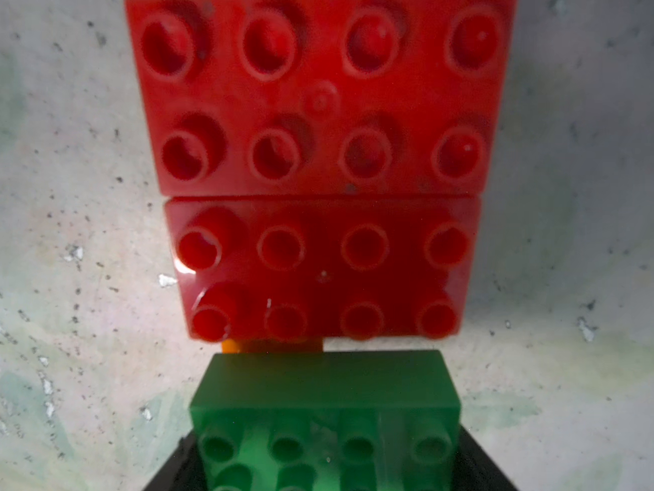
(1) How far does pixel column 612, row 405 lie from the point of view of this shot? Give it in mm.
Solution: 137
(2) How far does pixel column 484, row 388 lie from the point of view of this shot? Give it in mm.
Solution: 133
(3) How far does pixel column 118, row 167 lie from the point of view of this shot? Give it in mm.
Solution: 102
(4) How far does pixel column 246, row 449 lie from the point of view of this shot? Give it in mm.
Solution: 76
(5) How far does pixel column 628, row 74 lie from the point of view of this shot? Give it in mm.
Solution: 93
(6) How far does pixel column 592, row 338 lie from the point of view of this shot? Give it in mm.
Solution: 125
